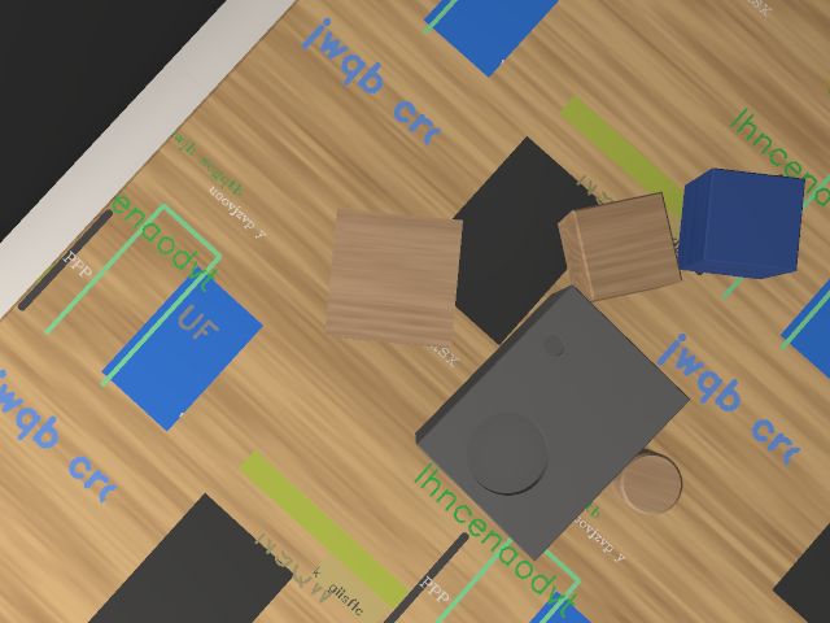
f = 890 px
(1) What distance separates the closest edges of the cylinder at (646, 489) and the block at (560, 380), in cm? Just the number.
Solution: 0.8
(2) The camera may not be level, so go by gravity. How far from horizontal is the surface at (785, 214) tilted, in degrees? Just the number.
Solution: 0
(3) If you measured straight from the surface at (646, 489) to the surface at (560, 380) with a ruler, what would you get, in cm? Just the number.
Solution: 6.9
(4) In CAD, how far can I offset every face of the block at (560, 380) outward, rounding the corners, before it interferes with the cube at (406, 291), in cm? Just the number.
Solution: 1.7
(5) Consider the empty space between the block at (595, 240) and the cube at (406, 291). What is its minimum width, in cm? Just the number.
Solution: 4.7
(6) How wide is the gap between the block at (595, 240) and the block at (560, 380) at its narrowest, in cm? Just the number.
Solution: 0.4
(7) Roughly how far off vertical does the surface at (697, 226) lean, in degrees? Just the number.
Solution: 0
